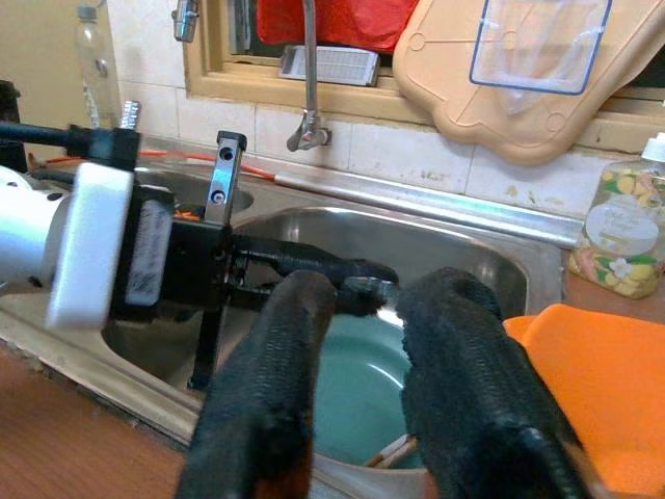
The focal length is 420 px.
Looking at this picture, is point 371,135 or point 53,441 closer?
point 53,441

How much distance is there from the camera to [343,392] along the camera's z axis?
1.393ft

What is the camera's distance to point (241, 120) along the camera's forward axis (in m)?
0.75

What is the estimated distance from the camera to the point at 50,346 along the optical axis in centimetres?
30.3

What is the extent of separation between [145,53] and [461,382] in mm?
934

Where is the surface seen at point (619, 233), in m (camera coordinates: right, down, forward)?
(0.284, -0.012, 0.408)

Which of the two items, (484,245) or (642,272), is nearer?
(642,272)

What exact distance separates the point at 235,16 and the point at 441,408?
840 mm

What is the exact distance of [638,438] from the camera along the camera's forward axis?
0.23 meters

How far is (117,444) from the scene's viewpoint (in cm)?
23.6

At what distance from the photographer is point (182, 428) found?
242 millimetres

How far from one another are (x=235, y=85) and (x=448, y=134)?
1.316 feet

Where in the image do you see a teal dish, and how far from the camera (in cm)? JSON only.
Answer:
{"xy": [353, 399], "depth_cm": 41.8}

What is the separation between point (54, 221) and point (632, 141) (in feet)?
1.90

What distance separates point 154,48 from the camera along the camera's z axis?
80.4cm

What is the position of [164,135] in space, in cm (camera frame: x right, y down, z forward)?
(-34.3, -22.6, 85.6)

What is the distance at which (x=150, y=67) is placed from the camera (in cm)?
82.4

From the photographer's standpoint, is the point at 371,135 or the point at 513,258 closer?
the point at 513,258
